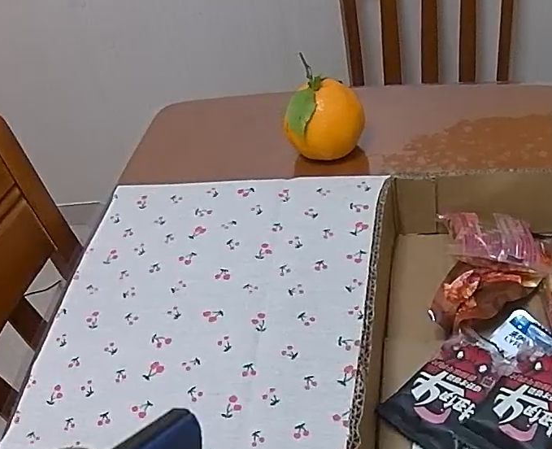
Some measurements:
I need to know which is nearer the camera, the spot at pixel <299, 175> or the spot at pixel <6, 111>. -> spot at pixel <299, 175>
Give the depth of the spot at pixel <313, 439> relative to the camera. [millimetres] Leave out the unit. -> 380
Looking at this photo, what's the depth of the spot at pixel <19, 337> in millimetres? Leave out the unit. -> 597
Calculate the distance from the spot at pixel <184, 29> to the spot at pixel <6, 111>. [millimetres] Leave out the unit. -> 627
